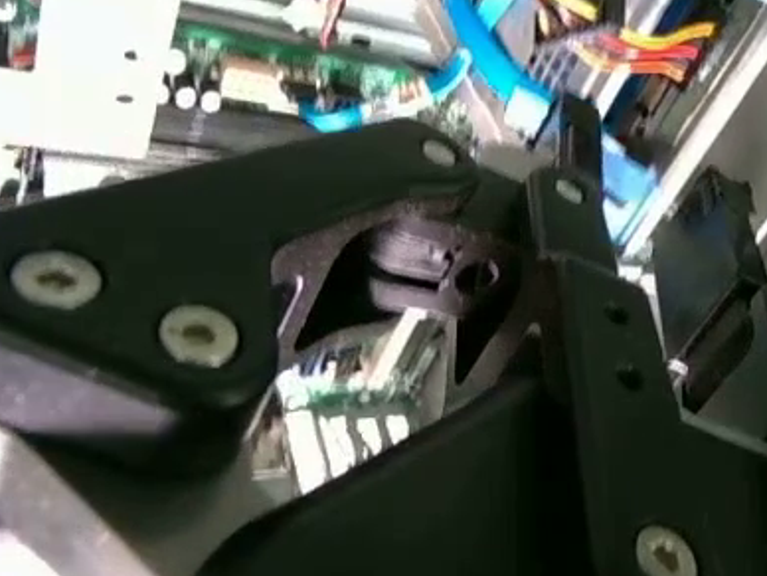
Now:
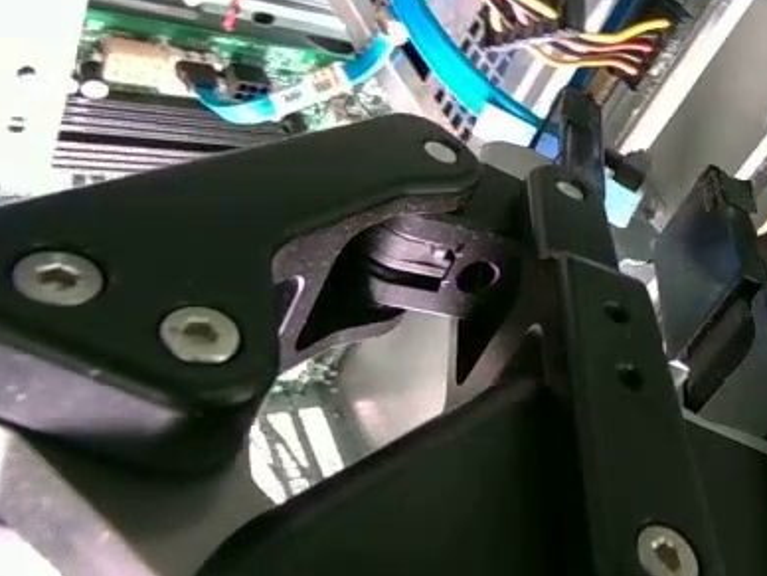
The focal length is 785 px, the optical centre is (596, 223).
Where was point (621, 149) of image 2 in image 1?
[677, 157]
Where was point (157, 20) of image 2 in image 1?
[265, 41]
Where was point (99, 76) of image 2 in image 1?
[215, 91]
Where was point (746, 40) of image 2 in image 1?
out of view
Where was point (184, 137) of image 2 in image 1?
hidden
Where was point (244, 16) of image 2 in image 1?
[343, 39]
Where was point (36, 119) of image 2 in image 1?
[141, 96]
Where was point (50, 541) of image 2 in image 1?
on the gripper
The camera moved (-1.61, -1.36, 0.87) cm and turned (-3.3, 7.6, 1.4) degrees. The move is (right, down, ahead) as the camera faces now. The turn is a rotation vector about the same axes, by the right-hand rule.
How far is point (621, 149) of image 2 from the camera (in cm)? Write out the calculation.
In image 1: (677, 157)
Lens distortion: small
With the camera's turn undone = (677, 157) rotated by (3.3, -7.6, -1.4) degrees = (571, 111)
Parallax in x = 571 - 621 = -50 px
Pixels from centre = 571 - 596 = -25 px
Depth = (focal length · move right - pixels from centre · move ahead) / parallax = (785 · (-1.61) - (-25) · 0.87) / (-50) = (-1263.85 - (-21.75)) / (-50) = -1242.1 / (-50) = 24.8 cm
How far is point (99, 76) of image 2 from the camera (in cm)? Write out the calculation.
In image 1: (215, 91)
Lens distortion: small
With the camera's turn undone = (215, 91) rotated by (3.3, -7.6, -1.4) degrees = (67, 43)
Parallax in y = 43 - 76 = -33 px
Pixels from centre = 43 - 223 = -180 px
Depth = (focal length · move down - pixels from centre · move ahead) / parallax = (785 · (-1.36) - (-180) · 0.87) / (-33) = (-1067.6 - (-156.6)) / (-33) = -911 / (-33) = 27.6 cm
